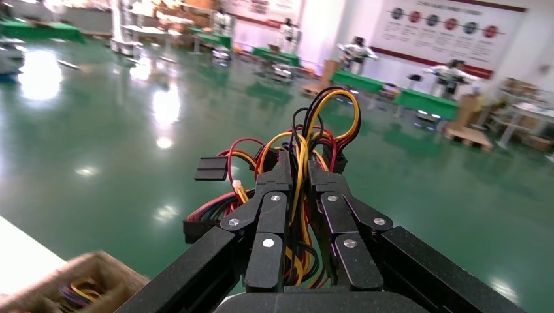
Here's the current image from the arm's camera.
> What's the distance to pixel (534, 146) from the camera position?
Options: 2.79 m | 5.42 m
5.42 m
> Check whether pixel (432, 107) lies at a greater depth than pixel (93, 280).
Options: No | Yes
Yes
> camera to pixel (513, 114) distance pls
Options: 5.32 m | 9.50 m | 2.98 m
5.32 m
> Tell me which of pixel (474, 137) and pixel (334, 68) sits nearer to the lens.
Options: pixel (474, 137) | pixel (334, 68)
pixel (474, 137)
> If I'm looking through this camera, how far away is pixel (497, 137)?
Options: 5.68 m | 10.09 m
5.68 m
